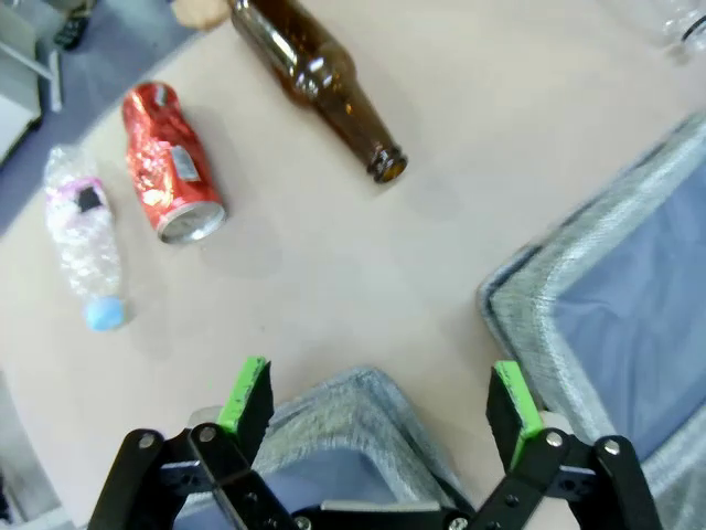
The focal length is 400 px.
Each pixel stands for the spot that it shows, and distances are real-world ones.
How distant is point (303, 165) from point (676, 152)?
241 mm

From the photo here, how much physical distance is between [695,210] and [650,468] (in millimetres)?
200

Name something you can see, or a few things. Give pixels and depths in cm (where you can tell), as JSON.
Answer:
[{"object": "BOTTLE basket", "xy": [343, 421], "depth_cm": 17.5}, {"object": "brown glass bottle", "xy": [320, 82]}, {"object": "dented red can", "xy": [169, 160], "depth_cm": 25.0}, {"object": "table", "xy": [331, 255], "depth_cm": 27.6}, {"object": "crushed plastic bottle", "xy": [83, 237], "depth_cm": 27.0}]

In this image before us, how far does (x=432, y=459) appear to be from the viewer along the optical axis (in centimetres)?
24.7

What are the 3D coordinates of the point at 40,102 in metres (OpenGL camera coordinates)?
(-1.523, 0.822, -1.393)

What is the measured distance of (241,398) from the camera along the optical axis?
113 mm

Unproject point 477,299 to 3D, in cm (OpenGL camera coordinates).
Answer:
(8.3, -1.9, -25.8)

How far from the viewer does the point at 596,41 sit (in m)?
0.254

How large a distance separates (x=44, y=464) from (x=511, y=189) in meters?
0.529

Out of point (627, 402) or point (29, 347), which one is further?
point (29, 347)

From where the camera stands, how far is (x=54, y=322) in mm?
317

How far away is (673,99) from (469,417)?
12.36 inches

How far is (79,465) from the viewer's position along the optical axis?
11.85 inches

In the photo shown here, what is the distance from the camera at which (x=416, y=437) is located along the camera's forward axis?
0.824 feet

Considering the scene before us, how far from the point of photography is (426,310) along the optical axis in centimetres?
26.2

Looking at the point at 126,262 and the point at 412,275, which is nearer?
the point at 412,275

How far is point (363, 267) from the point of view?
0.890 feet

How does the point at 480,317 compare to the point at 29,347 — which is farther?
the point at 29,347
